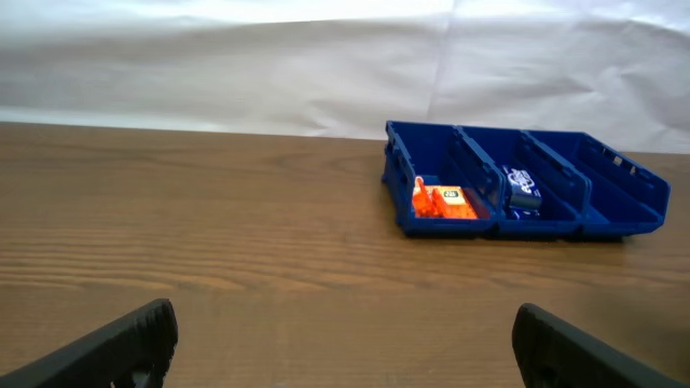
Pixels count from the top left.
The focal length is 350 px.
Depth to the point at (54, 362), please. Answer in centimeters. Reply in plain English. Seen from the camera, the point at (54, 362) lies at a depth of 6.6 cm.
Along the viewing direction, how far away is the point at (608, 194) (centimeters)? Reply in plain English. The point at (608, 194) sits 44.5 cm from the camera.
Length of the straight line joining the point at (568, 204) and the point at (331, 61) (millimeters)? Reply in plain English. In the real scene, the point at (568, 204) and the point at (331, 61) are separated by 380 mm, point to point.
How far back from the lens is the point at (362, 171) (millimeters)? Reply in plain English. Relative to the camera, the point at (362, 171) sits at a depth of 522 mm.
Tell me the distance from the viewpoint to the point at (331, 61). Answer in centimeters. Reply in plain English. The depth of the point at (331, 61) is 54.5 cm.
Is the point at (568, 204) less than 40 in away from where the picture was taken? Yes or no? Yes
